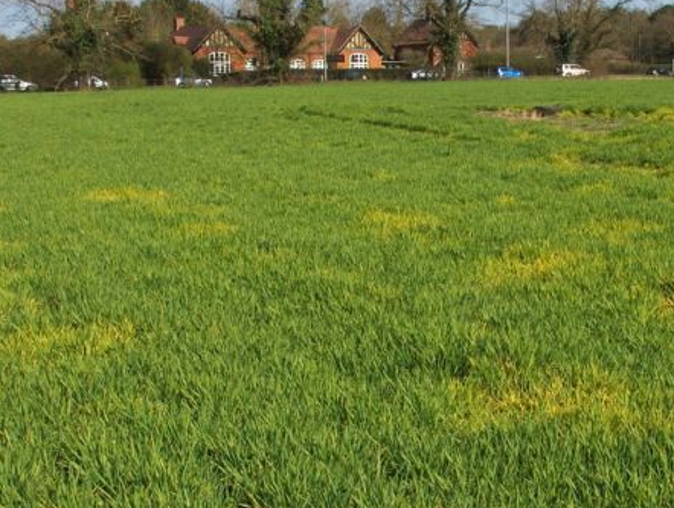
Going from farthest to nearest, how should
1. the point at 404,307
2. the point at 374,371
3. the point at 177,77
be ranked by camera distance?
the point at 177,77 > the point at 404,307 > the point at 374,371

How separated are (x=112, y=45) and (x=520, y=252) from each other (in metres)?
56.1

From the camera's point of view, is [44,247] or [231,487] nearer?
[231,487]

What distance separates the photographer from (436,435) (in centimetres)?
281

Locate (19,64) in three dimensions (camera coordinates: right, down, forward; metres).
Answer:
(-25.45, -15.21, 64.18)

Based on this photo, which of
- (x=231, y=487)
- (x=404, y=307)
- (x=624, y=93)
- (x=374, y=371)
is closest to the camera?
(x=231, y=487)

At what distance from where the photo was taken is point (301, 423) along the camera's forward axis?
116 inches

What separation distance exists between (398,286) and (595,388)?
1.81 meters

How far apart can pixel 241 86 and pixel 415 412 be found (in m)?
58.3

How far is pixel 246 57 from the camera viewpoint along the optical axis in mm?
70259

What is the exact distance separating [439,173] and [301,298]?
19.6 ft

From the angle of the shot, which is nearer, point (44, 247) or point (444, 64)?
point (44, 247)

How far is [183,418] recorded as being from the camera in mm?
3017

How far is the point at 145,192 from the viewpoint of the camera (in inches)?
364

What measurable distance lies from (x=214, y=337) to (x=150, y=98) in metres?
35.1

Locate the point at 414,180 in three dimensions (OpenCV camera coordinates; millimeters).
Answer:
(954, -907, 9704)

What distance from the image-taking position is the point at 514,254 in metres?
5.68

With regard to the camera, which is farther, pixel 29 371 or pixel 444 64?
pixel 444 64

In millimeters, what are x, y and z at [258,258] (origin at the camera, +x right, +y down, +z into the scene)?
(-560, 29, 5718)

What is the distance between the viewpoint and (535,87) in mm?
39336

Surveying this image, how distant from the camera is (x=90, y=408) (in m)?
3.23

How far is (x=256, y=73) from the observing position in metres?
65.4

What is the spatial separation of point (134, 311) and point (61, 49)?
56.4m
